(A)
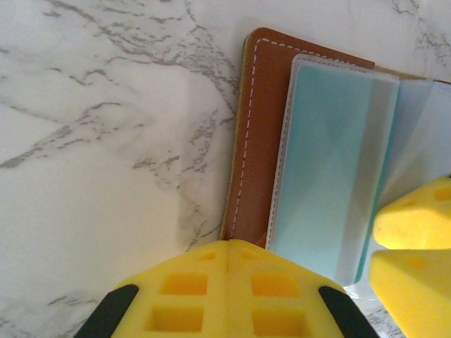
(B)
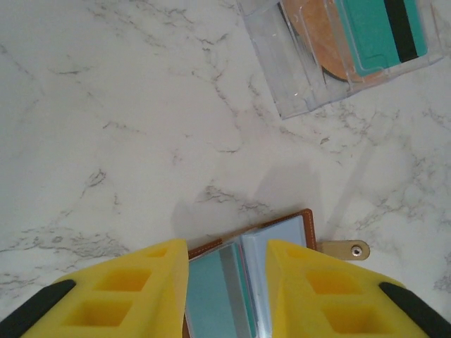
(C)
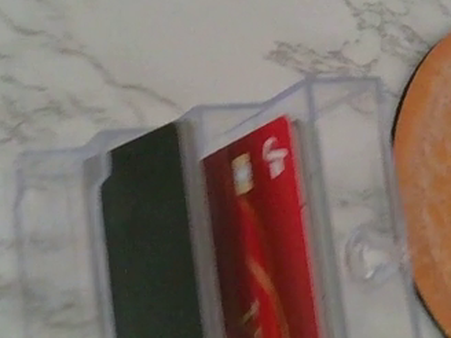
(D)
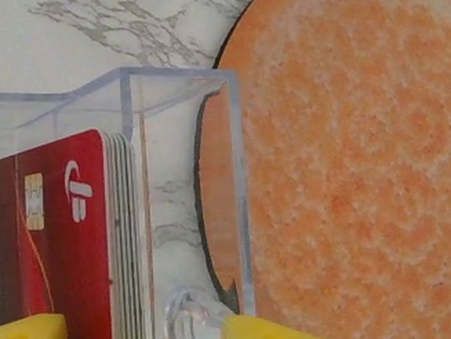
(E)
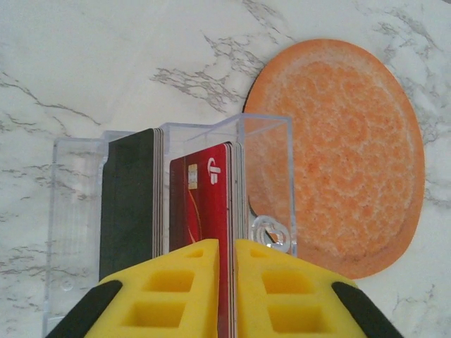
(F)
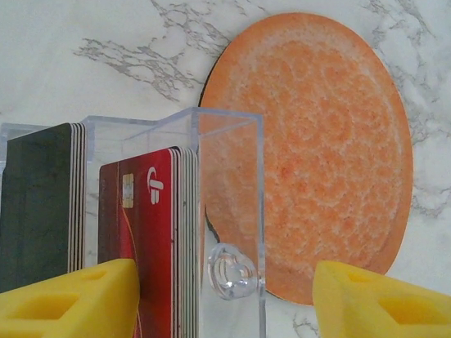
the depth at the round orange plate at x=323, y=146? The round orange plate at x=323, y=146 sits 24.0 cm from the camera.
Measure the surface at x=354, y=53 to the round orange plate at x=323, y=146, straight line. Taking depth into account, the surface at x=354, y=53 and the round orange plate at x=323, y=146 are 8.9 cm apart.
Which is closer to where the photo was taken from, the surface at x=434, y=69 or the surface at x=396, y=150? Depth-wise, of the surface at x=434, y=69 and the surface at x=396, y=150, the nearer is the surface at x=396, y=150.
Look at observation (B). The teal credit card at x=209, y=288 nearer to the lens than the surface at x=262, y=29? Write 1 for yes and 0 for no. 1
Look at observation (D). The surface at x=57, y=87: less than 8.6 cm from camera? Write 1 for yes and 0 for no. 0
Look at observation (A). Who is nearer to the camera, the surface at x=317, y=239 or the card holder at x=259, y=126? In the comparison between the surface at x=317, y=239 and the card holder at x=259, y=126, the closer to the camera is the card holder at x=259, y=126.
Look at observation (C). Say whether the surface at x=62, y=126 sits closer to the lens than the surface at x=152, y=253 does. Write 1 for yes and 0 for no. 0
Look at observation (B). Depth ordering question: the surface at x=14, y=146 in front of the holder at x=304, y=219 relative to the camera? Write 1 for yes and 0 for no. 1
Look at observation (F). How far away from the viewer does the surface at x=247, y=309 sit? The z-distance from the camera to the surface at x=247, y=309 is 20.1 cm.
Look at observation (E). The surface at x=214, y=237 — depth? Along the camera's viewing axis, the surface at x=214, y=237 is 9.7 cm out.
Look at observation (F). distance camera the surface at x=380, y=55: The picture puts the surface at x=380, y=55 at a depth of 29.5 cm.
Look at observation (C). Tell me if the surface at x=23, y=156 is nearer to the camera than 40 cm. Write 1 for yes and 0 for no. 1
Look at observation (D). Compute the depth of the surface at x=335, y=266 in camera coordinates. The surface at x=335, y=266 is at a depth of 23.2 cm.
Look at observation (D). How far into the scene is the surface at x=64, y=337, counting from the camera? From the lens, the surface at x=64, y=337 is about 8.7 cm away.
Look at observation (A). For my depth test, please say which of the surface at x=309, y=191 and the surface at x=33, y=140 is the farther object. Between the surface at x=309, y=191 and the surface at x=33, y=140, the greater distance from the camera belongs to the surface at x=309, y=191.
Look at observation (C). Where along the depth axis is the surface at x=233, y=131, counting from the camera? The depth of the surface at x=233, y=131 is 24.1 cm.
